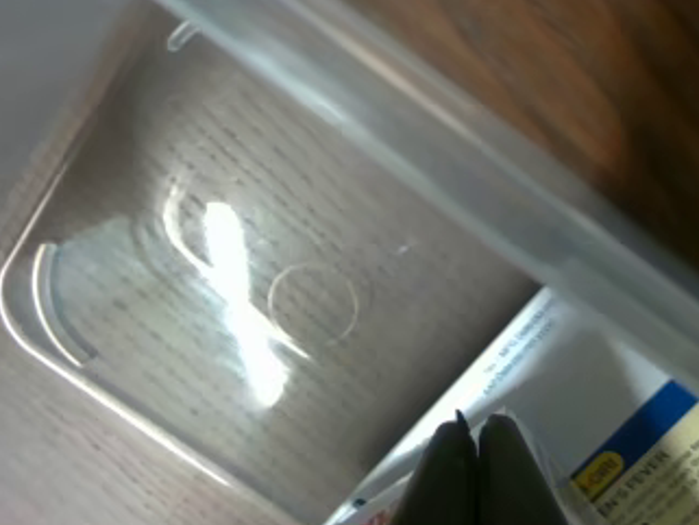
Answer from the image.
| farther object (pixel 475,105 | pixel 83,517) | pixel 83,517 |
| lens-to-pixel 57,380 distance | 7 inches |
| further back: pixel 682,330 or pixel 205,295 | pixel 205,295 |
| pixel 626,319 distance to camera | 6 inches |
